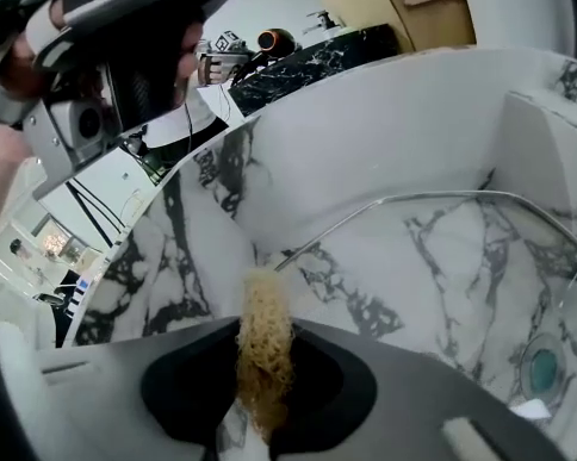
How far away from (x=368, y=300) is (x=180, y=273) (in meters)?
0.17

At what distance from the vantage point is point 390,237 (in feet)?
0.65

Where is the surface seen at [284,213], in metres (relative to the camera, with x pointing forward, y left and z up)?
(0.198, 0.004, 0.019)

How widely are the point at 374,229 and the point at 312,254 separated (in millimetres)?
82

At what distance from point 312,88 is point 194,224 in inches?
5.67

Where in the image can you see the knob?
(539, 368)

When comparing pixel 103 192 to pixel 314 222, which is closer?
pixel 314 222

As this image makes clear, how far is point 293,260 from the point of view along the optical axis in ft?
0.76

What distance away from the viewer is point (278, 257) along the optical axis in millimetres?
241

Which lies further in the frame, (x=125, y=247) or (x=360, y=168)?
(x=360, y=168)

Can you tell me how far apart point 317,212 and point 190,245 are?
13.4 centimetres

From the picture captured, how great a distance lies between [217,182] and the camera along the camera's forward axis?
16.5cm

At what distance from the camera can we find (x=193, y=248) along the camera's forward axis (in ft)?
0.45

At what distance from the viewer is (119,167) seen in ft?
6.96

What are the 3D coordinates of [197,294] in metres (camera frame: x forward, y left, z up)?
(0.125, 0.071, -0.051)

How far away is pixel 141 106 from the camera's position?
0.08m

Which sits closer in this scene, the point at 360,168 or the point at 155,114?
the point at 155,114

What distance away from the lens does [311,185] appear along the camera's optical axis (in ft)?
0.56

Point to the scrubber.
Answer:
(265,321)
